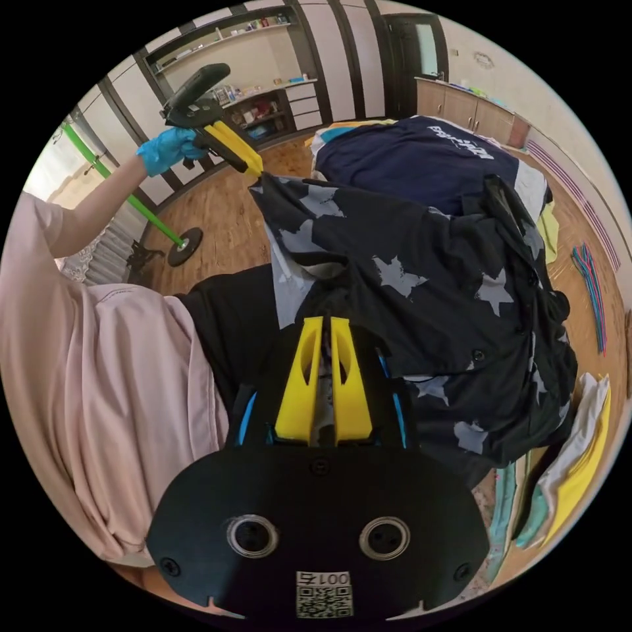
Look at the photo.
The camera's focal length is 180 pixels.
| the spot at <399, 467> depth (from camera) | 4.2 centimeters |
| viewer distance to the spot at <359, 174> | 34.5 centimeters |
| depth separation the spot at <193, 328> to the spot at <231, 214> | 109.8 centimeters |
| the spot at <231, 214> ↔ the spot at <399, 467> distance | 166.8 centimeters |
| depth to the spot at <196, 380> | 13.1 centimeters |
